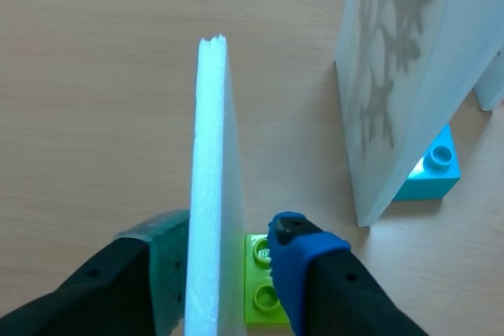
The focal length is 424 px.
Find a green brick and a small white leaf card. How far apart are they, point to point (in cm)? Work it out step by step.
Green brick: pixel (264, 286), depth ≈ 15.5 cm
Small white leaf card: pixel (211, 198), depth ≈ 7.8 cm
Offset in the image plane ≈ 3.0 cm
Depth offset = 15.5 - 7.8 = 7.7 cm
Distance = √(offset in the image plane² + depth offset²) = √(3.0² + 7.7²) = 8.3 cm
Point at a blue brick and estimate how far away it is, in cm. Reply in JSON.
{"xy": [429, 171], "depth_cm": 16.1}
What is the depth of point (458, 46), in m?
0.080
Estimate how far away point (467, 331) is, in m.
0.158
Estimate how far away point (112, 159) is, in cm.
19.0
